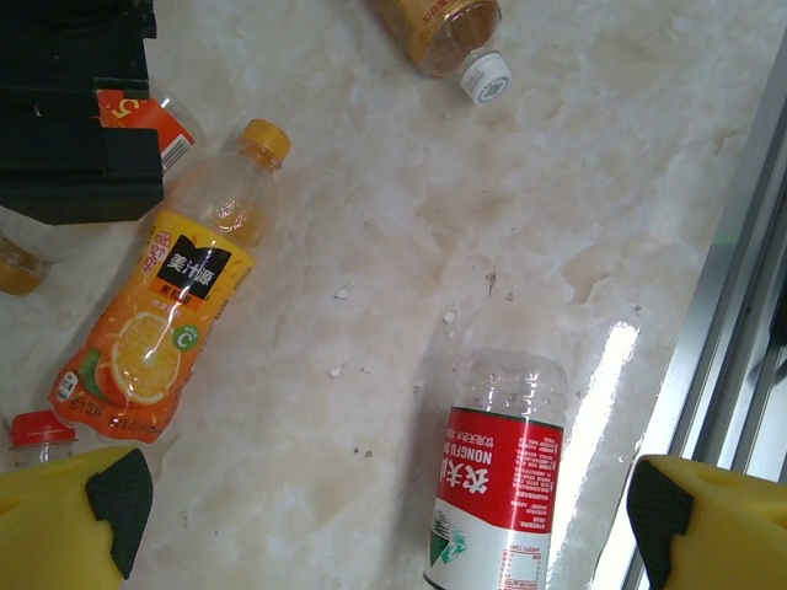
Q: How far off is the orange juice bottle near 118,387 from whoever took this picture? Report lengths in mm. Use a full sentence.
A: The camera is separated from the orange juice bottle near 118,387 by 249 mm.
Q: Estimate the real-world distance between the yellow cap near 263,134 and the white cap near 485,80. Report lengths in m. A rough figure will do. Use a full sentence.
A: The distance separating the yellow cap near 263,134 and the white cap near 485,80 is roughly 0.15 m.
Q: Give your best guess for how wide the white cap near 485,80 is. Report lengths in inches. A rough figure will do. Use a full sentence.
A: The real-world width of the white cap near 485,80 is close to 1 in.
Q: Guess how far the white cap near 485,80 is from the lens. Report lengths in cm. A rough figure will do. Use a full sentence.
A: Along the camera's viewing axis, the white cap near 485,80 is 31 cm out.
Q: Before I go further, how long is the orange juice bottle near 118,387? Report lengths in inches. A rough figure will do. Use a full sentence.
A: The maximum extent of the orange juice bottle near 118,387 is roughly 8 in.
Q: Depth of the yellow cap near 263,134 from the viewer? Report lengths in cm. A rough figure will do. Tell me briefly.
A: The yellow cap near 263,134 sits 30 cm from the camera.
